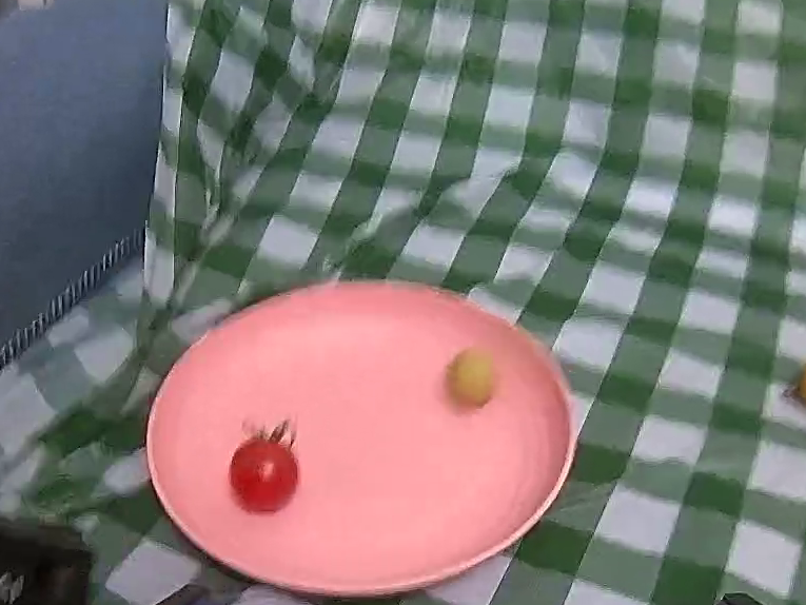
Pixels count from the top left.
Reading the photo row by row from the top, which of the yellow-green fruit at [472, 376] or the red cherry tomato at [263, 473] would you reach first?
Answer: the yellow-green fruit
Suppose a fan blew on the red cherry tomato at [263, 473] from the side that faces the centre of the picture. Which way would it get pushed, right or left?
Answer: left
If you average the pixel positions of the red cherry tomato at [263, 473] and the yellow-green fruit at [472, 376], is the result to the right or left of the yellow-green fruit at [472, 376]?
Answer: left
